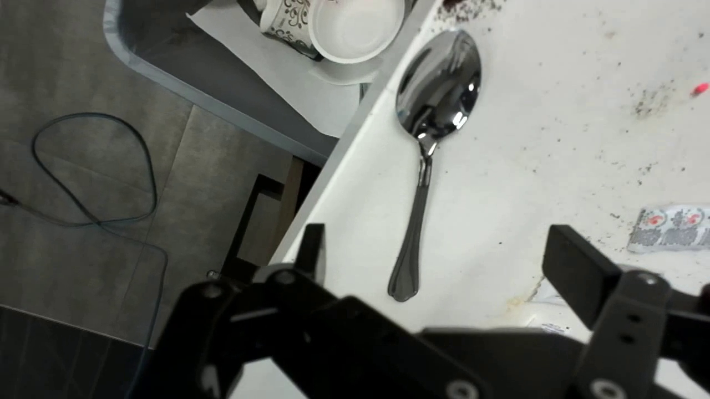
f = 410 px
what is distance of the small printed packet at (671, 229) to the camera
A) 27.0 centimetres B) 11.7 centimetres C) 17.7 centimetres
A
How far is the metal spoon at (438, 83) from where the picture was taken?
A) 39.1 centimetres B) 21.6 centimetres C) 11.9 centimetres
B
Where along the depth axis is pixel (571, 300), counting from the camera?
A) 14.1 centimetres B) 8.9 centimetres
A
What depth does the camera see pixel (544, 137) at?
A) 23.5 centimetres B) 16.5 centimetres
A
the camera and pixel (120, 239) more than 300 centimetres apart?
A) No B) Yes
A
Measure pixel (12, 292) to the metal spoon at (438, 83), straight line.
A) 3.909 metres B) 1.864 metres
B
